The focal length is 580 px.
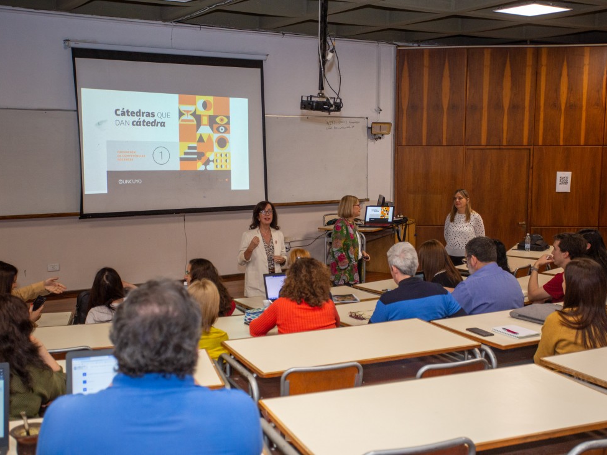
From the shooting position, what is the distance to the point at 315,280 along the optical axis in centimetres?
322

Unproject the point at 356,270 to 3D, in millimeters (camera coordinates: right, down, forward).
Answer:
(523, 423, 5812)

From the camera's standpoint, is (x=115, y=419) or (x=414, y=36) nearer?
(x=115, y=419)

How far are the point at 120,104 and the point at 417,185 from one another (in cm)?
440

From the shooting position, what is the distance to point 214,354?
3.08 metres

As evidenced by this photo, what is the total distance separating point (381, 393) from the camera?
224 centimetres

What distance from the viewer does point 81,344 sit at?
3192 millimetres

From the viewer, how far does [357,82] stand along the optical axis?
28.0 ft

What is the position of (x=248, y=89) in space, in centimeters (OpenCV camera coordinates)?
(-72, -182, 771)

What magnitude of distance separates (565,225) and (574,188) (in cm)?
56

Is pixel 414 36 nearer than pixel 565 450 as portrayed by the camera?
No

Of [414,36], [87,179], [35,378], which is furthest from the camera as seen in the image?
[414,36]

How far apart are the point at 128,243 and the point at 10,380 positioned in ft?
17.2

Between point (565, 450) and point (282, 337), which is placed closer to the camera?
point (565, 450)

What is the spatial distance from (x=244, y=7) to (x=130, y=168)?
2329 millimetres

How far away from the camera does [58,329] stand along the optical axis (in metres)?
3.57

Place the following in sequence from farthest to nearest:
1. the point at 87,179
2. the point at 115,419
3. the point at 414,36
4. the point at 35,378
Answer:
1. the point at 414,36
2. the point at 87,179
3. the point at 35,378
4. the point at 115,419

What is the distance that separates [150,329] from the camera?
1295 millimetres

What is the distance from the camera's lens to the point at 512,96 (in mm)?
8544

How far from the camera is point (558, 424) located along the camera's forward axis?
1968 mm

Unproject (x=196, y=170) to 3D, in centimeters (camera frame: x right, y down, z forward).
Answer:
(-137, -73, 748)

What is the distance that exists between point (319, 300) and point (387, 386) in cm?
100

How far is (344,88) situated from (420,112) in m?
1.20
